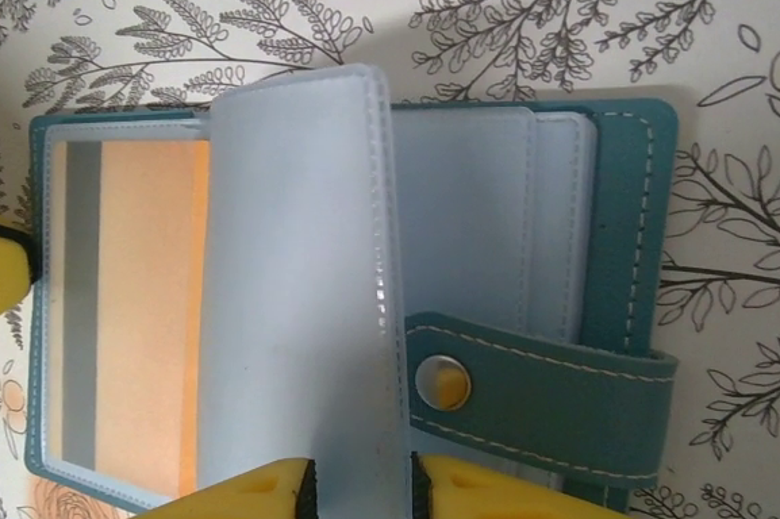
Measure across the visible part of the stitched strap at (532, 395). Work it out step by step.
Real size ≈ 2.2 cm
Opposite edges: (521, 461), (543, 339)
Size in the image = √((543 - 521)² + (461 - 339)²) = 124 px
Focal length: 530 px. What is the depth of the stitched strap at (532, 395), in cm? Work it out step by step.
Distance from the camera = focal length · real size / size in the image = 530 · 2.2 / 124 = 9.4 cm
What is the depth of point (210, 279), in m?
0.10
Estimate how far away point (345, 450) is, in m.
0.09
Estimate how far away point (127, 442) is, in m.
0.13
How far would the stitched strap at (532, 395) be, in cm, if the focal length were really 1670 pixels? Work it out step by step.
Distance from the camera = focal length · real size / size in the image = 1670 · 2.2 / 124 = 29.6 cm
